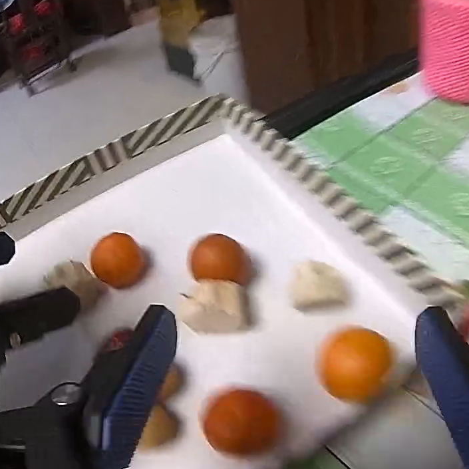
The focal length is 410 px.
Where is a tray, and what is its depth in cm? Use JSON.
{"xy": [309, 178], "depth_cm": 23.1}
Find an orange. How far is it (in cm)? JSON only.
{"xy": [219, 258], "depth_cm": 19.7}
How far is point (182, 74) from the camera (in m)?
2.21
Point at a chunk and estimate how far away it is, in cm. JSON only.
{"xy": [215, 309], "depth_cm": 18.3}
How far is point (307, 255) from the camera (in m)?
0.23
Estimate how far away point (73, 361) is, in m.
0.18
